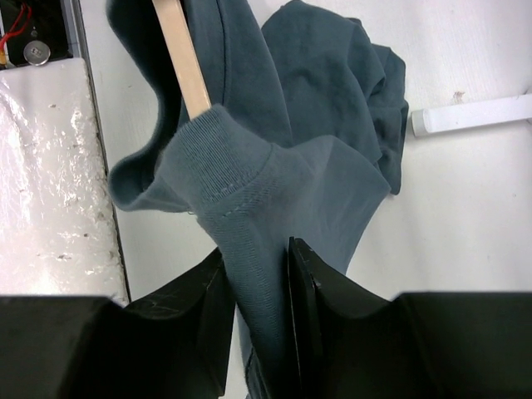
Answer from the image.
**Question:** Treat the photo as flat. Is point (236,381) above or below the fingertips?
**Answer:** below

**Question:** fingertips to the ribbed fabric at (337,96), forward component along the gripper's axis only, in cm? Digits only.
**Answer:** 24.6

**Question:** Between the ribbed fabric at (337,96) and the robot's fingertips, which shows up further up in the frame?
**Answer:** the ribbed fabric at (337,96)

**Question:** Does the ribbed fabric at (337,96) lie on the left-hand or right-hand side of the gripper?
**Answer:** right

